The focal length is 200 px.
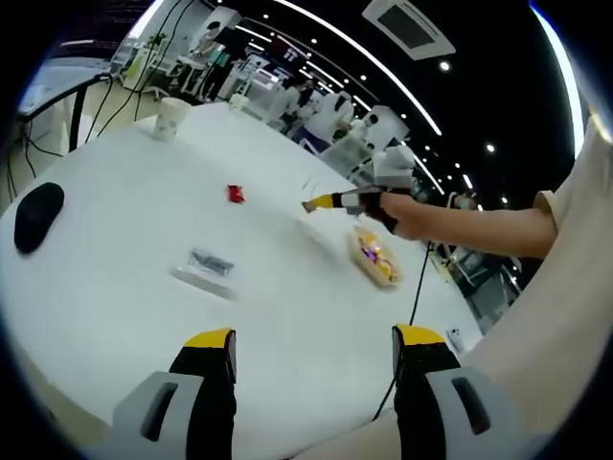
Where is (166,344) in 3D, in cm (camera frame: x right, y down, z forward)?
(-13.0, 9.9, 12.8)

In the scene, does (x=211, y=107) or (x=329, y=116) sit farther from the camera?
(x=329, y=116)

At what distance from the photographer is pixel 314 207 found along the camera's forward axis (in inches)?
15.10

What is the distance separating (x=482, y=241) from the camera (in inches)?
9.54

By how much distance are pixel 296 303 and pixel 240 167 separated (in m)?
0.34

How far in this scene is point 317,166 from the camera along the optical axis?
0.97m

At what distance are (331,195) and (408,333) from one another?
296 millimetres

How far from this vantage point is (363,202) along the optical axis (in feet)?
1.09

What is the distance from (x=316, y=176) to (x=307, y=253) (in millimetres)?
503

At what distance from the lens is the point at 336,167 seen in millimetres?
1955

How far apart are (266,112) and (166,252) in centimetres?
201.7

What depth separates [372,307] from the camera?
15.36 inches

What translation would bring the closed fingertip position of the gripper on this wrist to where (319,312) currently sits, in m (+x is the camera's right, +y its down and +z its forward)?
(0.016, 0.066, 0.163)

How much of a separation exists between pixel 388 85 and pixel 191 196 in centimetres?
555.1

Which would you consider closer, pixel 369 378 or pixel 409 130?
pixel 369 378

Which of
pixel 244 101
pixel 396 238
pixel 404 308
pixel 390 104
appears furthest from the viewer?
pixel 390 104

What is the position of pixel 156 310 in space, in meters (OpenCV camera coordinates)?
(-0.148, 0.073, 0.143)

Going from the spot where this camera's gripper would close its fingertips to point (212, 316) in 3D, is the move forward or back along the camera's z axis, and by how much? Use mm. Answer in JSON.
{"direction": "forward", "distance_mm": 58}

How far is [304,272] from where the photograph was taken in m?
0.33

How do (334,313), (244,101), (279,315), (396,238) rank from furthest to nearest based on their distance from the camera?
(396,238) → (244,101) → (334,313) → (279,315)

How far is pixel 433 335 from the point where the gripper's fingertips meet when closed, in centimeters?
8.0

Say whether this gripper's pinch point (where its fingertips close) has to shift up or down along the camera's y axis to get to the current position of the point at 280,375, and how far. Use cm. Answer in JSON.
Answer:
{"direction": "down", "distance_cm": 10.1}

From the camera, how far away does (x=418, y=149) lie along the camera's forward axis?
4.66m

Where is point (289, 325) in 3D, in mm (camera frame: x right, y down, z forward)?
(-26, 115, 239)

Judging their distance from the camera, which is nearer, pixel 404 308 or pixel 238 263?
pixel 238 263

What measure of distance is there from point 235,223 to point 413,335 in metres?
0.29

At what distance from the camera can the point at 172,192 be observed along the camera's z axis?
0.26 meters
